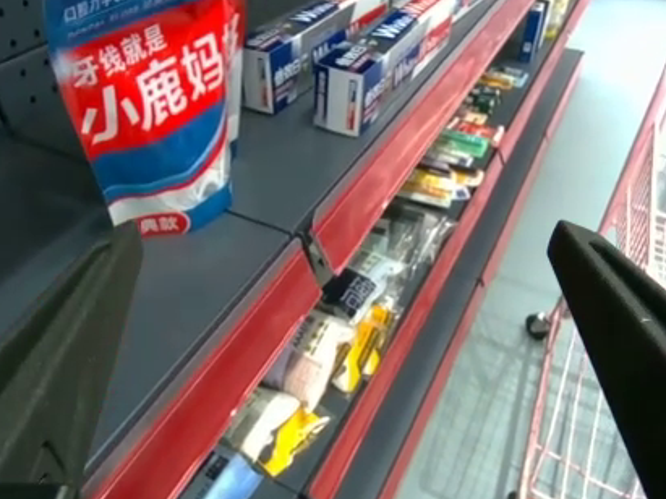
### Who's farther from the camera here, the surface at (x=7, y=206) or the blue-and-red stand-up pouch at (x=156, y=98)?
the surface at (x=7, y=206)

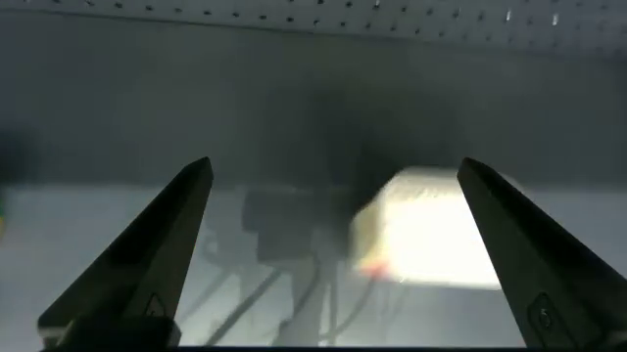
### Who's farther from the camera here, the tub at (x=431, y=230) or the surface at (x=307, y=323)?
the surface at (x=307, y=323)

